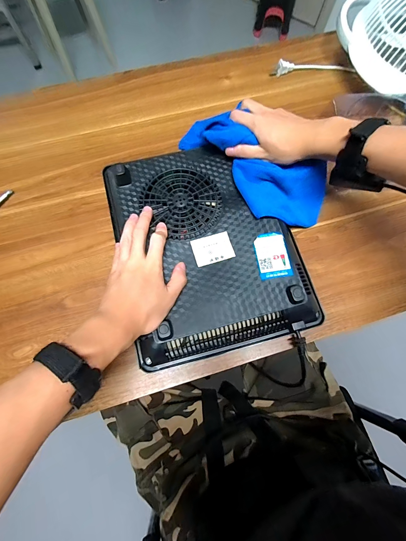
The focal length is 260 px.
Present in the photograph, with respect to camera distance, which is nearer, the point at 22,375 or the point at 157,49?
the point at 22,375

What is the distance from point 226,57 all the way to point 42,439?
2.312ft

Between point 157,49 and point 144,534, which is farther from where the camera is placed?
point 157,49

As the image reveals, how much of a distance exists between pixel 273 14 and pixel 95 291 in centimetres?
207.1

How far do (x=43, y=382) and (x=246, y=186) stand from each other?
13.57 inches

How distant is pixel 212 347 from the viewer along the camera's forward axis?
1.241 ft

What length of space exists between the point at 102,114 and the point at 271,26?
179.5cm

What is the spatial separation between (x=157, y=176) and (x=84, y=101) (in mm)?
272

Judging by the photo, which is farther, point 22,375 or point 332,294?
point 332,294

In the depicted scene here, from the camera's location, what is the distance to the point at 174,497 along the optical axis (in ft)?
1.523

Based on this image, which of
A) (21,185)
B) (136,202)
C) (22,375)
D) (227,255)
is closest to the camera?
(22,375)

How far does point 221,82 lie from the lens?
0.524m

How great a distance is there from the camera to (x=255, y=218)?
14.88 inches

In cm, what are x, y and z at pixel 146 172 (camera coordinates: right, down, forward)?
(-9.1, -15.8, 41.4)

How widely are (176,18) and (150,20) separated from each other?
198 millimetres

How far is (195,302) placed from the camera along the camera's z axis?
34.5 cm

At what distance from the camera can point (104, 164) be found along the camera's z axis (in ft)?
1.517

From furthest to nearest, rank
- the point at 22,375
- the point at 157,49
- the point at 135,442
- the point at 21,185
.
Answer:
1. the point at 157,49
2. the point at 135,442
3. the point at 21,185
4. the point at 22,375

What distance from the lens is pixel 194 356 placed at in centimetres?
36.9

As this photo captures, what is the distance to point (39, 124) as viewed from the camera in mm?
488

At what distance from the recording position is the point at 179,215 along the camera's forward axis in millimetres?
383

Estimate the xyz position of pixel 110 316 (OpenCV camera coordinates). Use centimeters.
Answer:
(-10.5, 5.2, 29.2)

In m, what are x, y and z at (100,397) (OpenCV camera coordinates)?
(-0.142, 0.176, 0.356)
